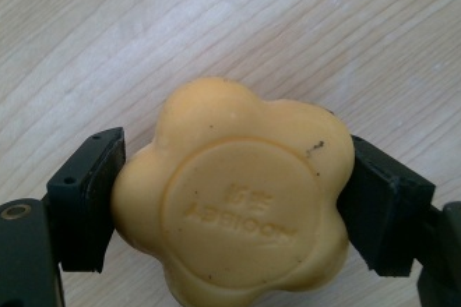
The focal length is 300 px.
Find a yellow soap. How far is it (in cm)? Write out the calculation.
Position in the image: (227, 190)
Opposite edges: (114, 187), (334, 204)
Size in pixels = √((334 − 114)² + (204 − 187)²) = 221 px
Physical size ≈ 4.8 cm
Depth = focal length × physical size ÷ size in pixels = 300 × 4.8 ÷ 221 = 6.5 cm
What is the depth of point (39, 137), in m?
0.12
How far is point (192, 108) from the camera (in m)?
0.06
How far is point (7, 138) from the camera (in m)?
0.12
